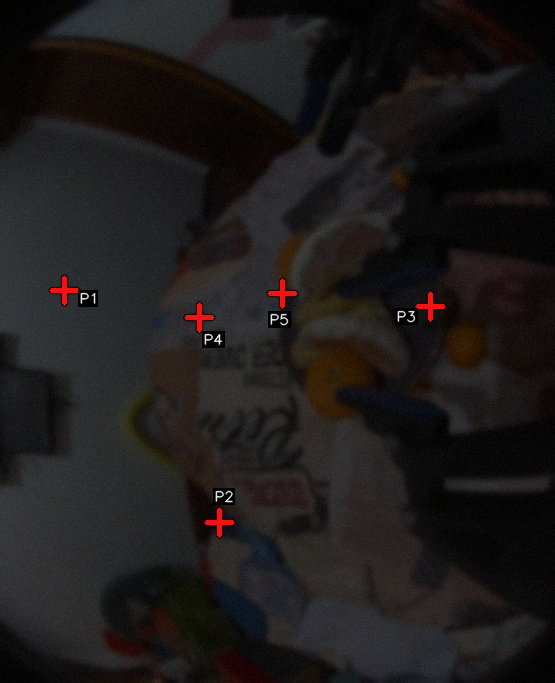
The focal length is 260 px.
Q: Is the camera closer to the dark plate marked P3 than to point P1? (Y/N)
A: Y.
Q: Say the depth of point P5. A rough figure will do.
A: Approximately 36 cm.
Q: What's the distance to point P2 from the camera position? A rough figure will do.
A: Approximately 70 cm.
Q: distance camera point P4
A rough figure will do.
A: Approximately 55 cm.
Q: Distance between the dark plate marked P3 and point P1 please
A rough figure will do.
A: Approximately 157 cm.
